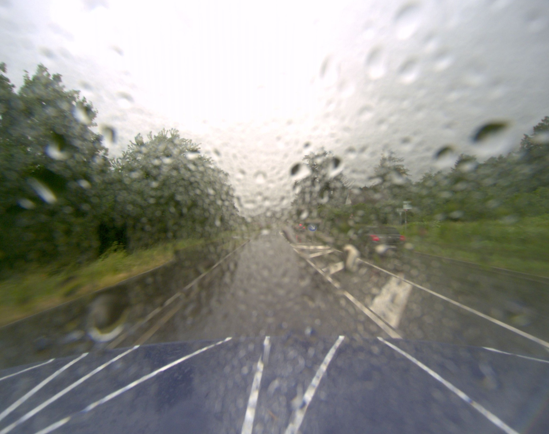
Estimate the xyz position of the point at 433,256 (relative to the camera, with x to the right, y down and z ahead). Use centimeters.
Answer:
(748, 186, 1045)

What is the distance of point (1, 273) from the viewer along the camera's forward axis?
11.7 m

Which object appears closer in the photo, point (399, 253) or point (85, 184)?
point (399, 253)

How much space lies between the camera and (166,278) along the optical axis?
6653 mm

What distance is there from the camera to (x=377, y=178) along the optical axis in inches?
2468

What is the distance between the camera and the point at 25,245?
40.4ft

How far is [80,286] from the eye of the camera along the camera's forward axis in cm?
530

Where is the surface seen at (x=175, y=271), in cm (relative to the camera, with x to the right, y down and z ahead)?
(-349, 193, 747)

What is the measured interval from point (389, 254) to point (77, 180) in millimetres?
16503

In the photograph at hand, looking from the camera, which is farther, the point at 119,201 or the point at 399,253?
the point at 119,201

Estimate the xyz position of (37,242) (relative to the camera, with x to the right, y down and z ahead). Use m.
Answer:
(-14.50, 1.54, 12.85)

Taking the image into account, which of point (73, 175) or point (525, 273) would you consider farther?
point (73, 175)

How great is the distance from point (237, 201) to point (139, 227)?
39395 millimetres

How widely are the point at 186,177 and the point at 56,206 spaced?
12.5 meters

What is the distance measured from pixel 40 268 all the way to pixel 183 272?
40.6 ft

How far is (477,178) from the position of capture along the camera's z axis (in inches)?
2405

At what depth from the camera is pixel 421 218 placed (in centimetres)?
3473

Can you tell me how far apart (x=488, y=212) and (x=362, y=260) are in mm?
39634

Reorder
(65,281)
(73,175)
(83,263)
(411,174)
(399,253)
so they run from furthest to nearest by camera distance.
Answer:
(411,174)
(83,263)
(73,175)
(399,253)
(65,281)

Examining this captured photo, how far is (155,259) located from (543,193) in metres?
67.2

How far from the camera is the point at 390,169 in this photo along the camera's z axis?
68261 mm

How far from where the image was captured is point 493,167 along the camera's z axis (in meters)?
73.4

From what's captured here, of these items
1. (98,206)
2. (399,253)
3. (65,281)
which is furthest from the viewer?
(98,206)
